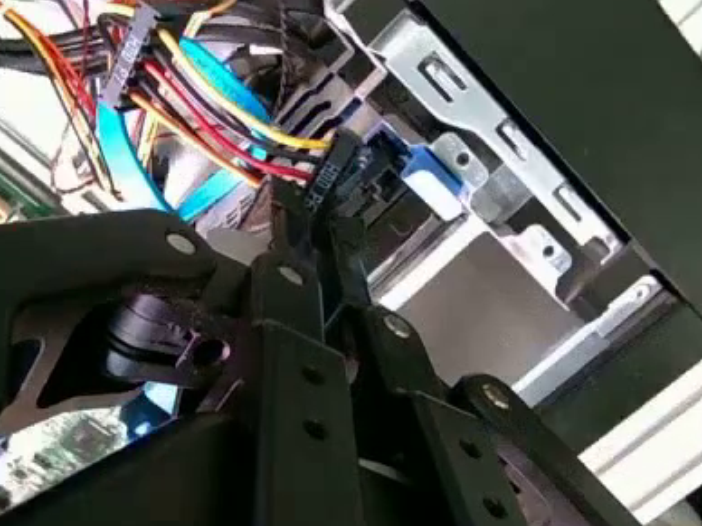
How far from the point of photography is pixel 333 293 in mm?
140

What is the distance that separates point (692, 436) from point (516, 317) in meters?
0.265

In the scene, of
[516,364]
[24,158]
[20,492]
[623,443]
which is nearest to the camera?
[516,364]

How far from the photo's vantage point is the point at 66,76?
0.247 meters

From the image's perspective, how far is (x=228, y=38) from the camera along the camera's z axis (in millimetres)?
248

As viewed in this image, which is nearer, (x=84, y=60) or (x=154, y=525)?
(x=154, y=525)

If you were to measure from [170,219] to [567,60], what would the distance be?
0.099m

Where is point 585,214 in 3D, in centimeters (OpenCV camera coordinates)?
(5.8, -1.2, 18.6)

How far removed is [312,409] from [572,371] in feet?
0.443

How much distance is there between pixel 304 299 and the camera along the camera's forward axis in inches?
4.65

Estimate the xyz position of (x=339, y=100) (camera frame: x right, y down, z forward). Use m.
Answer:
(-0.004, -0.054, 0.241)

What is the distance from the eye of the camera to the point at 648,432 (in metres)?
0.440

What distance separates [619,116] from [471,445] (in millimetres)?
106

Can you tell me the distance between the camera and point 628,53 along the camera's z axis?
0.168 metres

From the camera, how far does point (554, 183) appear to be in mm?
182

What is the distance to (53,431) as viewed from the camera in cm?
36.1

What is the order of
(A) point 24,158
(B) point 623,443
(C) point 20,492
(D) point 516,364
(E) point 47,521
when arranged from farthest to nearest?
1. (B) point 623,443
2. (C) point 20,492
3. (A) point 24,158
4. (D) point 516,364
5. (E) point 47,521

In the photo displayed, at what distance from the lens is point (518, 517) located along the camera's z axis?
87 mm

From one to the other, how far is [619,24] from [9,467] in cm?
35.3

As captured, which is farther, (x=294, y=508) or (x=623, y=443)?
(x=623, y=443)

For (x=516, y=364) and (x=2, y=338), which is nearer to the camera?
(x=2, y=338)

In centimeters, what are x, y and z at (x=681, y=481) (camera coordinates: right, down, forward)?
(20.0, 13.4, 45.8)
